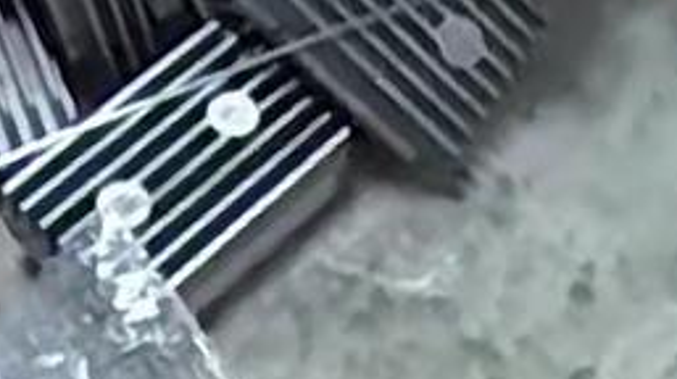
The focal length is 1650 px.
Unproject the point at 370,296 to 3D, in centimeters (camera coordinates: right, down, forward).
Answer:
(0.5, 1.6, 25.3)

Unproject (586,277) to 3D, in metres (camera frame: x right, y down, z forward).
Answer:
(0.038, 0.014, 0.253)

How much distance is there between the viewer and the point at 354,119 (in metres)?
0.261

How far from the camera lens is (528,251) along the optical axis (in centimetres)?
25.7

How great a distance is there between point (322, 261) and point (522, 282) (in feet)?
0.102

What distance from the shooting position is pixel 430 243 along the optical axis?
0.847 feet

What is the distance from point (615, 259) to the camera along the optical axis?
254 millimetres

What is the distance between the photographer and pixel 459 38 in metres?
0.257

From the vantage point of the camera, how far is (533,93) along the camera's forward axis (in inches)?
10.80

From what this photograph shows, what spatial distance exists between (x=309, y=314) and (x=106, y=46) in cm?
5.9

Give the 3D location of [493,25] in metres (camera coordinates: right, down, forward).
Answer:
(0.025, -0.026, 0.261)

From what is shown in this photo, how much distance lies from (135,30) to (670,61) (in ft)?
0.294

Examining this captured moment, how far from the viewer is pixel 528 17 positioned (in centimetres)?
26.5

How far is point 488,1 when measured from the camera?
261 millimetres

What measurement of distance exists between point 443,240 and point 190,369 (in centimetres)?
5.0

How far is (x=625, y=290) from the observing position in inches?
9.89

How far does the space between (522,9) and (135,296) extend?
78 millimetres
